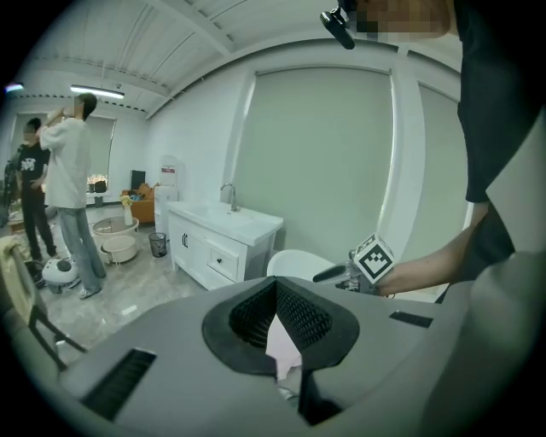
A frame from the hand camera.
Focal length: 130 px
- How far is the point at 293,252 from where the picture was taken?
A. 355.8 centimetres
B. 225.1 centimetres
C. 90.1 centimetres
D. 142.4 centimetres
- C
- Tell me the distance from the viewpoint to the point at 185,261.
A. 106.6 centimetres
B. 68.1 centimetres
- A
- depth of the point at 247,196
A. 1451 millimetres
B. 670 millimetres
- A
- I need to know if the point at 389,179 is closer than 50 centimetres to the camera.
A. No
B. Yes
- A
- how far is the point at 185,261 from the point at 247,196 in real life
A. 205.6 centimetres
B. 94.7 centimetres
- B
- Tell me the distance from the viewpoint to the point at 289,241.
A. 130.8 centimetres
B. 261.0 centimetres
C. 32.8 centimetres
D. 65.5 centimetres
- A
